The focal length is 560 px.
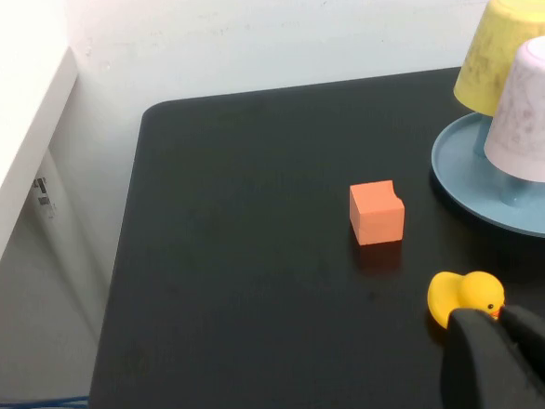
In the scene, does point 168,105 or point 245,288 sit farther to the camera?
point 168,105

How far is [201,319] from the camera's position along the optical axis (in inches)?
18.33

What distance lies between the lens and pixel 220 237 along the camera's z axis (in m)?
0.54

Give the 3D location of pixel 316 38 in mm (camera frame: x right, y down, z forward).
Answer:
(59, -221, 754)

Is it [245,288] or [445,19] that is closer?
[245,288]

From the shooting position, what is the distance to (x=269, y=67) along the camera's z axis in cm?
77.5

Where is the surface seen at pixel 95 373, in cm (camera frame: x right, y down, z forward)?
(-13.3, 12.7, 42.9)

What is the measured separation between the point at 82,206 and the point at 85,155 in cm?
10.3

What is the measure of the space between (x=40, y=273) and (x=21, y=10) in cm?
50.4

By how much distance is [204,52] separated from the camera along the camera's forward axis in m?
0.75

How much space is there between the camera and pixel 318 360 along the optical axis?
426 millimetres

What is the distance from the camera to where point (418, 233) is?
1.740 feet

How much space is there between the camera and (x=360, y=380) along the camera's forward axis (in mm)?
410

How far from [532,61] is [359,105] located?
1.021 ft

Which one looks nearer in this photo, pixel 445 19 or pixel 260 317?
pixel 260 317

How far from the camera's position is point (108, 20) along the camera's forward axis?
0.71m

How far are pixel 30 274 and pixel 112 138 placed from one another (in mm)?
362

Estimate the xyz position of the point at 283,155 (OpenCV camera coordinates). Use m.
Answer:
(0.012, -0.056, 0.650)

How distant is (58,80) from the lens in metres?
0.67

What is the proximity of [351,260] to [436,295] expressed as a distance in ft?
0.29

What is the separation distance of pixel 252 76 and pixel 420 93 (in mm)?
227
